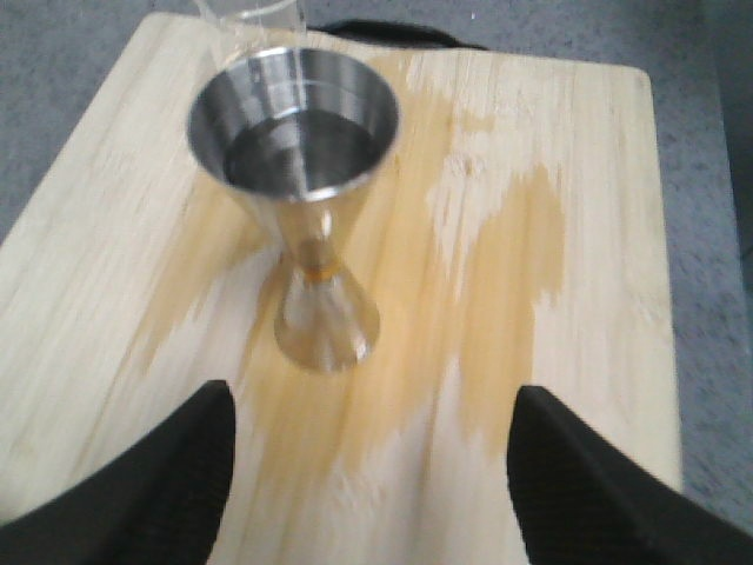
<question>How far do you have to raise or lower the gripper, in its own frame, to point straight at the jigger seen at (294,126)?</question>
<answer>up by 0.052 meters</answer>
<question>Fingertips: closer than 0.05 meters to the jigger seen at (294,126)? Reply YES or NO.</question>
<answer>NO</answer>
